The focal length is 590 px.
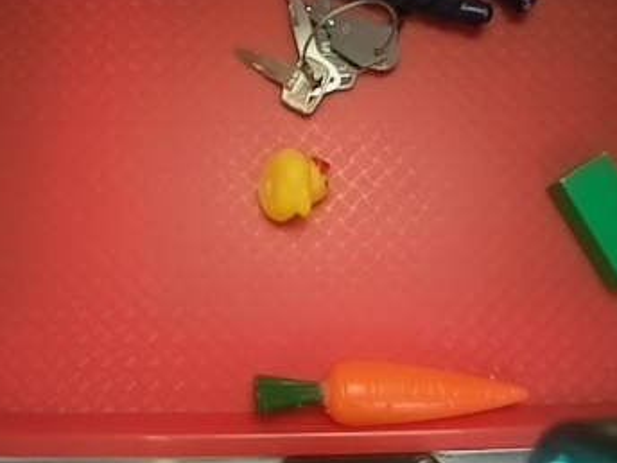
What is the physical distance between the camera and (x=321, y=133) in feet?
0.95

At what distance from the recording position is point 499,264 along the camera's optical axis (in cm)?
28.1

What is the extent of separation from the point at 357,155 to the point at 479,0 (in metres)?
0.09

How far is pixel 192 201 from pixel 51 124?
80 mm

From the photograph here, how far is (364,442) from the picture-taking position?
25.4cm

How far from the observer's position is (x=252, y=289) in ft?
0.91

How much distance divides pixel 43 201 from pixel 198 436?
135 millimetres

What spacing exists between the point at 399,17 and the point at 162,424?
0.22 m

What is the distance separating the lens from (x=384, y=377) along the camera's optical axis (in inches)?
10.20

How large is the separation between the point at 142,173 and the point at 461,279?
0.16 metres

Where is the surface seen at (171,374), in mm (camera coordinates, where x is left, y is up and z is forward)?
(64, -66, 272)

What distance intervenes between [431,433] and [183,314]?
126mm

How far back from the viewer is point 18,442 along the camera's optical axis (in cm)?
25.1

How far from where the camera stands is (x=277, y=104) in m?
0.29

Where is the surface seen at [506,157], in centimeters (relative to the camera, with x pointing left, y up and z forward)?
(-9.6, 3.7, 29.0)

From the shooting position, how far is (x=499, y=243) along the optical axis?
0.28m

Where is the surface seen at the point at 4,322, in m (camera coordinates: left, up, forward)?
(0.144, -0.042, 0.275)

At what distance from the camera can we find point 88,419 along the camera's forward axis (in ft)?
0.86
